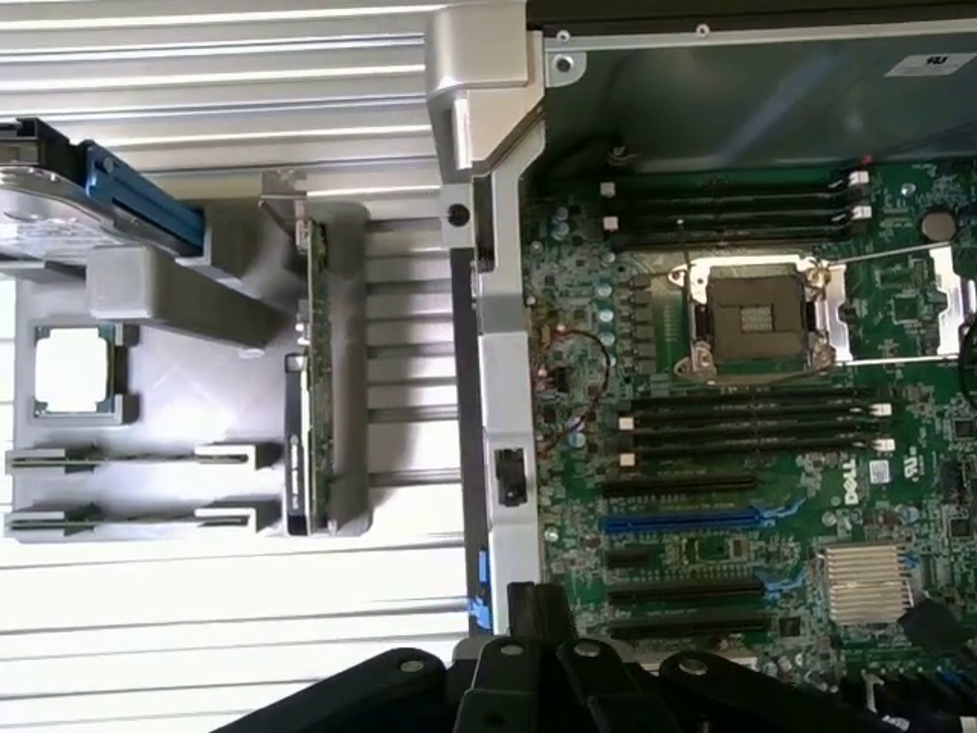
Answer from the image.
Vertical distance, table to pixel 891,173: 0.02 m
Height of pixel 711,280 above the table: 0.02 m
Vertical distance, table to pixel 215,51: 0.00 m
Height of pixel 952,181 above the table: 0.02 m
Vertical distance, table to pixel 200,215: 0.04 m
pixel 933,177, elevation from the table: 0.02 m
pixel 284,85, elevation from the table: 0.00 m
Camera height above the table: 0.38 m
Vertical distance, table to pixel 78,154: 0.14 m
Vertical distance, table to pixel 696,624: 0.02 m
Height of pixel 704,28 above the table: 0.17 m
